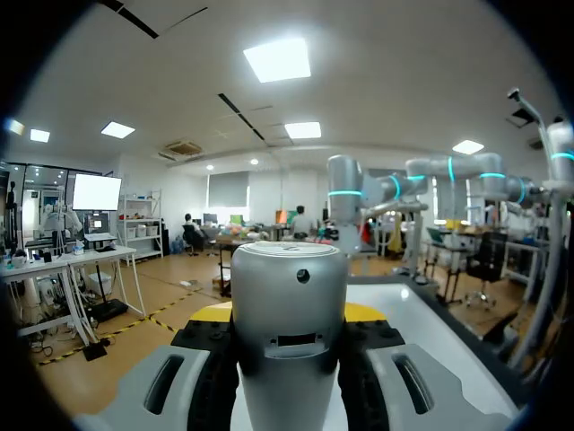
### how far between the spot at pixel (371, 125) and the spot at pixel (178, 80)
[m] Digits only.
3.03

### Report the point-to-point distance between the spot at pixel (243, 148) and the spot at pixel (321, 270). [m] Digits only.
4.53

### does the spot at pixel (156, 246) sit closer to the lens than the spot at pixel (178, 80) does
No.

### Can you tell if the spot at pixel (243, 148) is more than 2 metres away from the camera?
Yes.

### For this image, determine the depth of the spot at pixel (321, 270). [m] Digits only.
0.07

